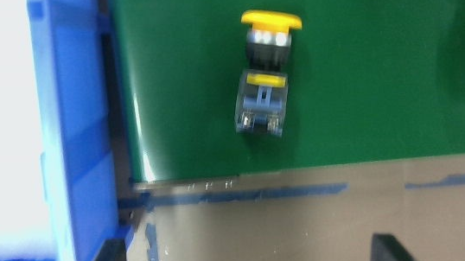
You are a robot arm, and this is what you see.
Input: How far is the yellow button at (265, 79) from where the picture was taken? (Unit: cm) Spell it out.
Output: twenty-nine centimetres
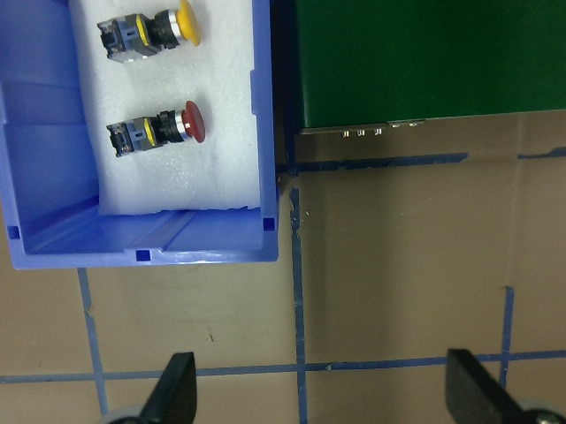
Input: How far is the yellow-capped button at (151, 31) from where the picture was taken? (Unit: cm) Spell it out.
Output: thirty-five centimetres
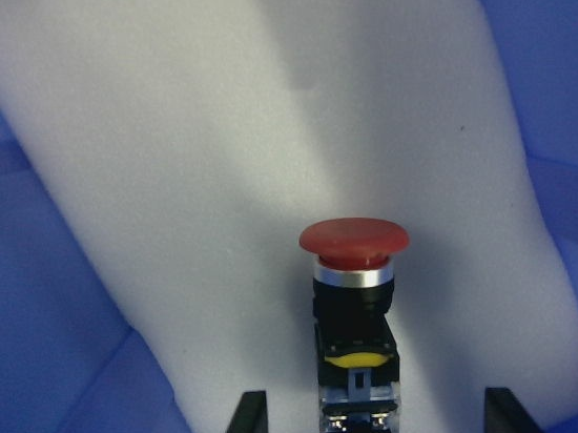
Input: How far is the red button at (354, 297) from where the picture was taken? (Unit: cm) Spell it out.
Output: seventeen centimetres
